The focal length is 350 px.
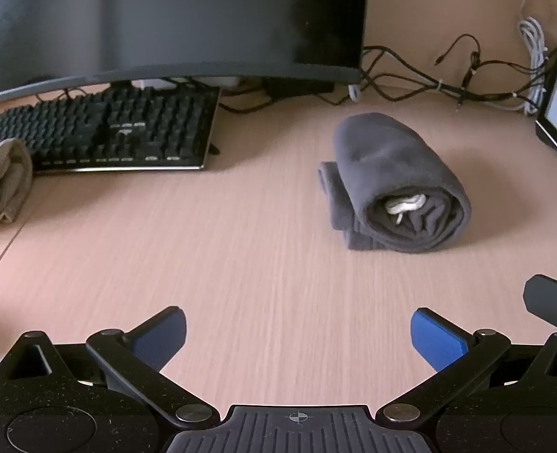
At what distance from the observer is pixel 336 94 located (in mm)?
547

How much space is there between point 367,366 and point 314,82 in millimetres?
447

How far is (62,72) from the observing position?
16.17 inches

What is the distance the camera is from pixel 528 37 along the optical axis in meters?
0.43

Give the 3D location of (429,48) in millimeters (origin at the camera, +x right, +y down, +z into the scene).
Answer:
(251, -302, 503)

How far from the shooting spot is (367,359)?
0.24 metres

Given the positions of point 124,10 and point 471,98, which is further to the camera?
point 471,98

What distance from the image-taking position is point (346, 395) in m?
0.22

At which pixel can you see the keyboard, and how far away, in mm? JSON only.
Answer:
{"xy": [107, 130], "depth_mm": 414}

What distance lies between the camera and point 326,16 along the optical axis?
0.33 m

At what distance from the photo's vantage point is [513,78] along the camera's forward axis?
49.4 centimetres

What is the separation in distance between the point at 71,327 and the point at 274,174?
0.27 m

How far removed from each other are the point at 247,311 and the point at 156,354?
16.7cm

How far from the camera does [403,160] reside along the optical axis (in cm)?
28.0

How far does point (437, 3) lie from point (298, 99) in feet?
0.95

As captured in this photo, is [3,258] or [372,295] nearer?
[372,295]

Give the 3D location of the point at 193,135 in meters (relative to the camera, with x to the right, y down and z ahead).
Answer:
(-0.098, -0.105, 0.391)

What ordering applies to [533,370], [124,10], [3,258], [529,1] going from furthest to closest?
[529,1] → [124,10] → [3,258] → [533,370]
